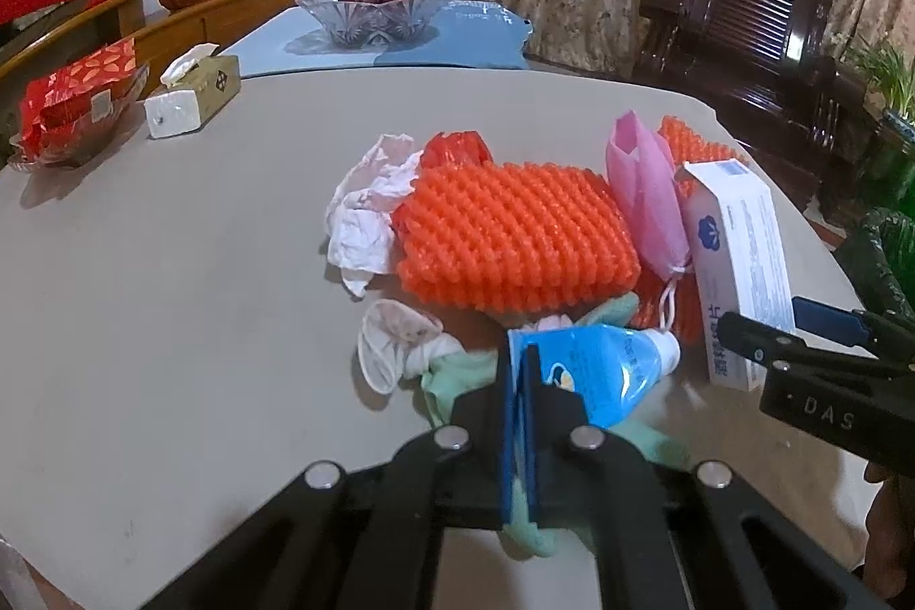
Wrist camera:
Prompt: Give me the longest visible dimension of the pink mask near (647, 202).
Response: Maybe 83 mm.

